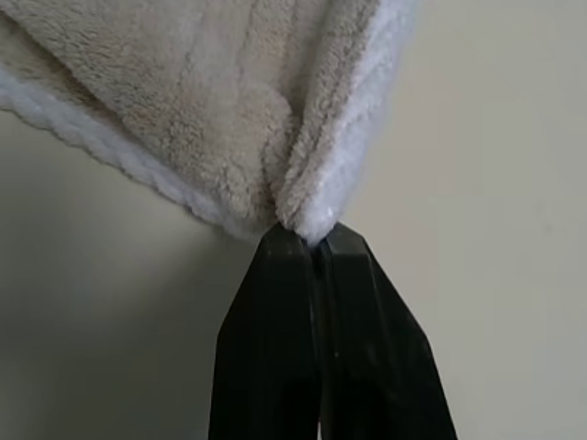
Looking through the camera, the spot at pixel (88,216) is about 14.1 centimeters away.
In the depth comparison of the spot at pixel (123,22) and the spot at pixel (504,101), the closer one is the spot at pixel (123,22).
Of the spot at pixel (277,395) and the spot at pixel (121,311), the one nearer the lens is the spot at pixel (277,395).
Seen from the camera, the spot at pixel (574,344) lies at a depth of 17.4 centimeters.
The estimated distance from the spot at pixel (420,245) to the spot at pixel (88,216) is 9.0 centimeters.
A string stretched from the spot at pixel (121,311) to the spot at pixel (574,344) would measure 12.8 centimeters.
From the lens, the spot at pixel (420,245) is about 16.3 centimeters away.
